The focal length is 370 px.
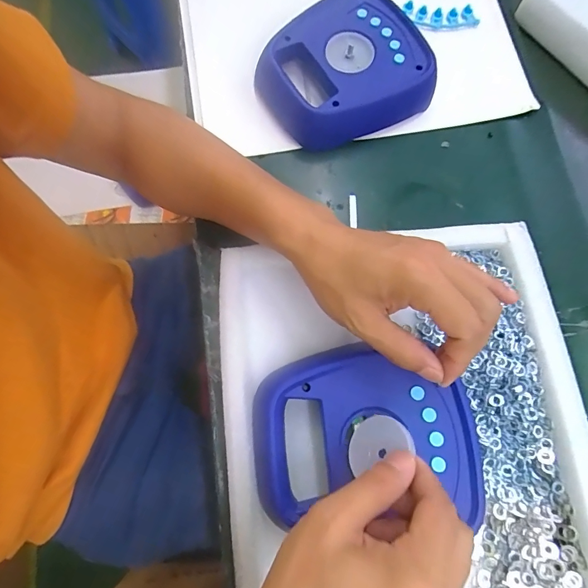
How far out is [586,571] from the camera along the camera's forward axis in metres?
0.297

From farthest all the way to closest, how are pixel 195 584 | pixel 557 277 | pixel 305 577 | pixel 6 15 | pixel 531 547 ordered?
pixel 195 584
pixel 557 277
pixel 531 547
pixel 6 15
pixel 305 577

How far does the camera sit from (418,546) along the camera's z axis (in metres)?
0.204

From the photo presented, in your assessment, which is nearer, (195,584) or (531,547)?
(531,547)

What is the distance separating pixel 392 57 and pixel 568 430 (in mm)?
400

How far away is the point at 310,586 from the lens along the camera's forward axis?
0.198 m

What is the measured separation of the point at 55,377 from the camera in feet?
1.162

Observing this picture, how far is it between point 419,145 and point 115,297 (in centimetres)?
39.1

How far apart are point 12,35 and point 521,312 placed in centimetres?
45.8

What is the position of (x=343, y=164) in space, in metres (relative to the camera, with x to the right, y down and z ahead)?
(0.056, -0.150, 0.435)

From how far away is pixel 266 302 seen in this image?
362 millimetres

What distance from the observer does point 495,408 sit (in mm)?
329

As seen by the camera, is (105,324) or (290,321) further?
(105,324)

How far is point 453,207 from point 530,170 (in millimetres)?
104

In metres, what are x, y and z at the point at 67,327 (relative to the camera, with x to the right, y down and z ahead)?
(-0.223, 0.033, 0.359)

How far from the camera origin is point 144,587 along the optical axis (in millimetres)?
794

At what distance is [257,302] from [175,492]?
0.836ft

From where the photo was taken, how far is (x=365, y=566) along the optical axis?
0.199 meters

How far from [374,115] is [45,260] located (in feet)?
1.168

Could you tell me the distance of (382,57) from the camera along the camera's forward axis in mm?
416

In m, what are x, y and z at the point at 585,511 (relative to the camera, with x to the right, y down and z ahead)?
(0.232, 0.174, 0.306)

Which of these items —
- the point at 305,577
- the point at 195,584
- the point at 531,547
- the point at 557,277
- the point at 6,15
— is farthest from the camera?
the point at 195,584

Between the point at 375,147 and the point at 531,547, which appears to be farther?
the point at 375,147
